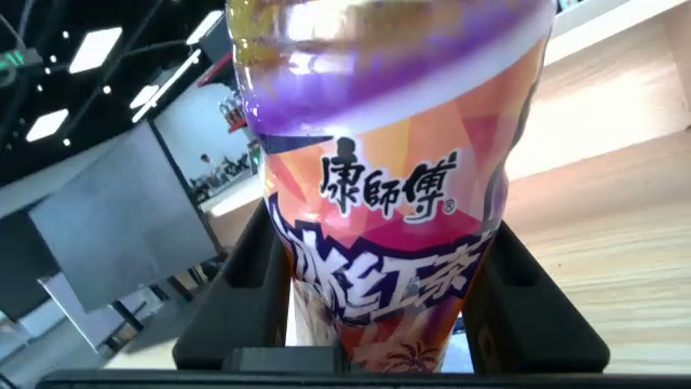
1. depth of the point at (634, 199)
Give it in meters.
0.300m
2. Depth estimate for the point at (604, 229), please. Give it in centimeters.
29.1cm
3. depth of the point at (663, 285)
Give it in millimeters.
223mm
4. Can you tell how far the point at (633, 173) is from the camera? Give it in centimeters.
32.9cm
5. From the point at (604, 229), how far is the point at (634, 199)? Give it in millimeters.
42mm
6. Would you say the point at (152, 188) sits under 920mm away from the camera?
Yes
